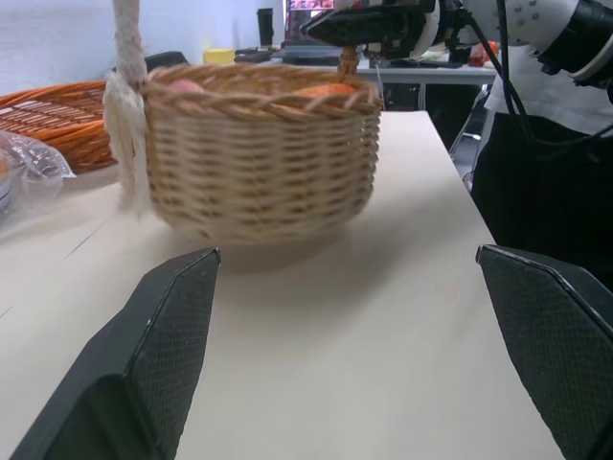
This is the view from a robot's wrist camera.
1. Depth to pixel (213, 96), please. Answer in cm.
The camera is 20.7 cm from pixel (213, 96).
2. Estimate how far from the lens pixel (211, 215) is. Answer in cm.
It's 23.6 cm away.
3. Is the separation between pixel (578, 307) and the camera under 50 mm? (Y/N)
N
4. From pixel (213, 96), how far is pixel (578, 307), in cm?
Somewhere around 19.4 cm.
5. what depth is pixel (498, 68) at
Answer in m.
Around 0.342 m.
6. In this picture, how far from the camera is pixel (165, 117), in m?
Its depth is about 0.214 m.
